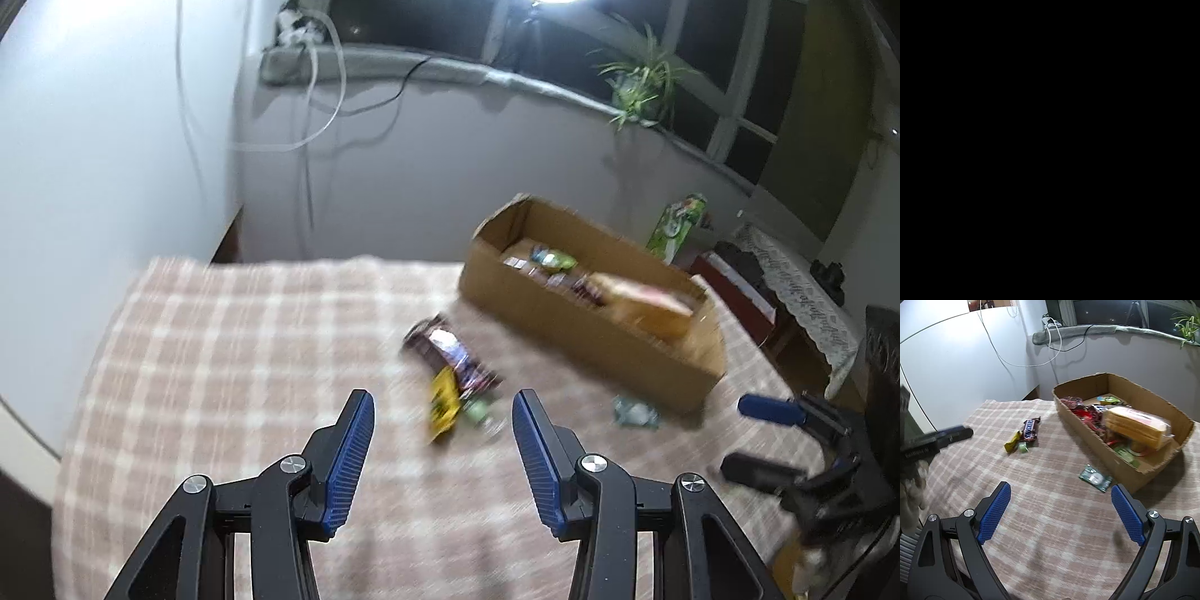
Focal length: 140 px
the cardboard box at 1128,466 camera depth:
0.132 m.
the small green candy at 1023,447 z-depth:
0.260 m.
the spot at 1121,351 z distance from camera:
0.451 m.
